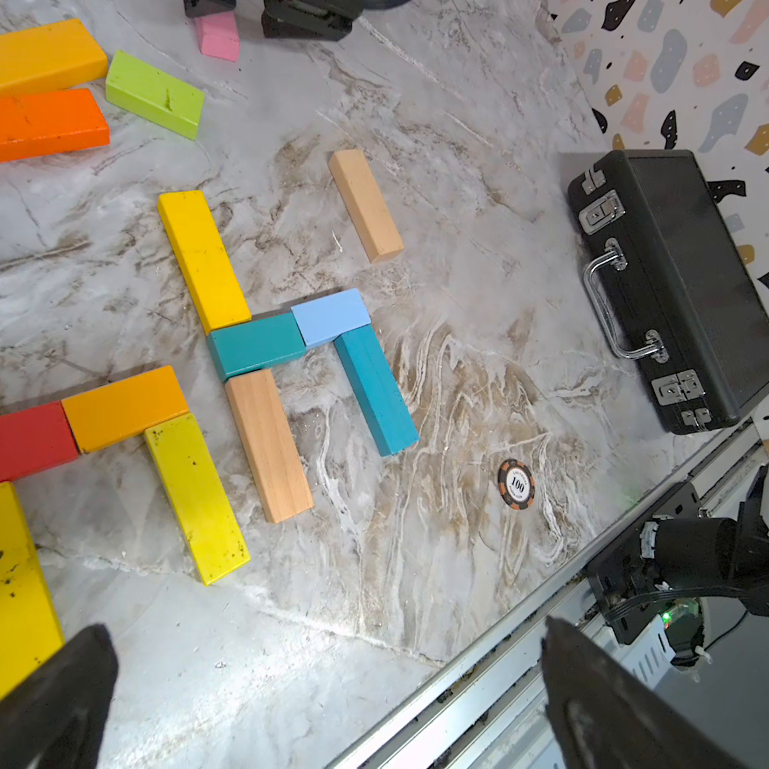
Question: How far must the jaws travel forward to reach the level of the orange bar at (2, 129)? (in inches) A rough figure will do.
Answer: 9

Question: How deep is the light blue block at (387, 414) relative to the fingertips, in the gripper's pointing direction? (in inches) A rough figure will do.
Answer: 8

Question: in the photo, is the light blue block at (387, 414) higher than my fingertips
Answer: yes

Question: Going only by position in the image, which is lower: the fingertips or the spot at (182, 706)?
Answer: the spot at (182, 706)

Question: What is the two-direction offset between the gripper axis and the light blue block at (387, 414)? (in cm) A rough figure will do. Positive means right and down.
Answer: [+4, +6]

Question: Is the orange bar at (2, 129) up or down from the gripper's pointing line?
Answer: up

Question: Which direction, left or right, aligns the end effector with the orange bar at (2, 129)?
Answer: left

